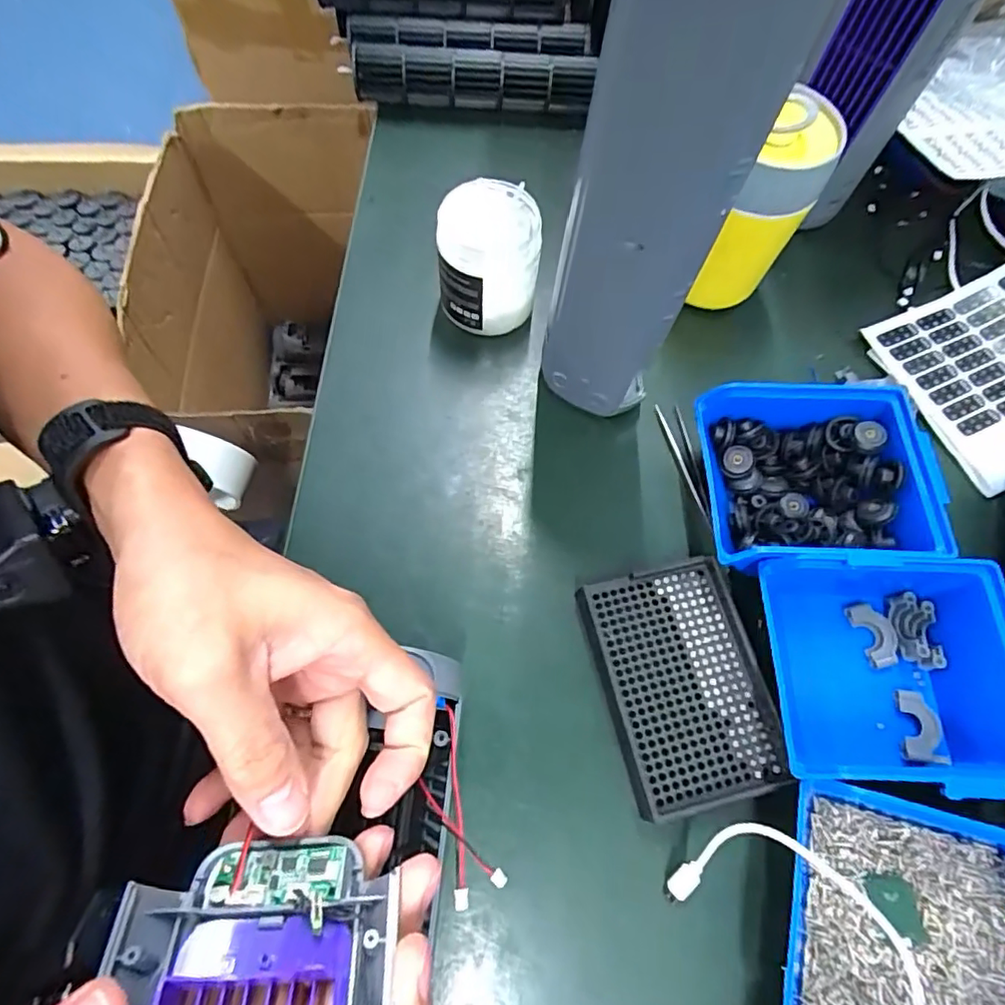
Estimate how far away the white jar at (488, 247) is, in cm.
43.0
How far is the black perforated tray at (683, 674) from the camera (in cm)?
33.9
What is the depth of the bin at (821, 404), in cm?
37.0
